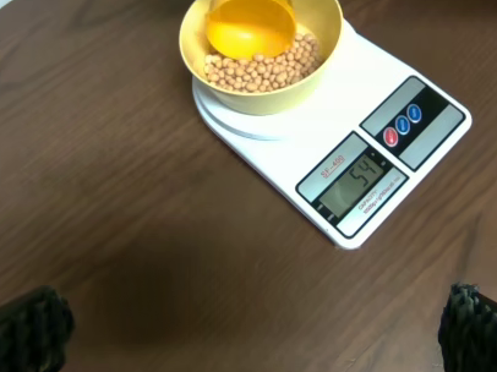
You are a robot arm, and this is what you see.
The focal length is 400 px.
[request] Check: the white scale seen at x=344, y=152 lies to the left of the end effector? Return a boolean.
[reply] false
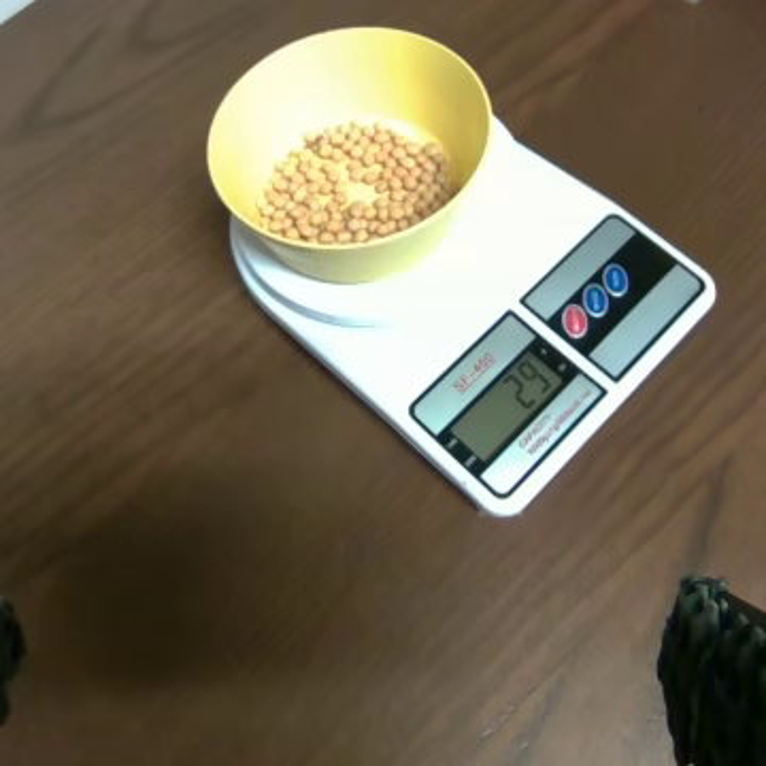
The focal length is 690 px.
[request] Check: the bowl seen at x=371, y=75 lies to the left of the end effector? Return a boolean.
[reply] false
